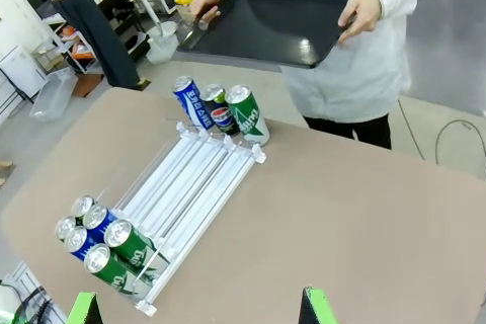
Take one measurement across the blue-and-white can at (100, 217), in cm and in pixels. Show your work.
True size ≈ 5.5 cm
Opposite edges: (90, 235), (106, 208)
Size in the image = √((106 − 90)² + (235 − 208)²) = 31 px
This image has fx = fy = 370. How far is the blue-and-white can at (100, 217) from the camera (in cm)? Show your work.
Distance from the camera = focal length × true size ÷ size in the image = 370 × 5.5 ÷ 31 = 65.6 cm
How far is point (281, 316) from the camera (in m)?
0.531
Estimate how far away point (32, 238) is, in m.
0.903
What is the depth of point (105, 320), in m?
0.658
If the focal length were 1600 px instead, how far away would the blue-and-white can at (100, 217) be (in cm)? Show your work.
Distance from the camera = focal length × true size ÷ size in the image = 1600 × 5.5 ÷ 31 = 283.9 cm
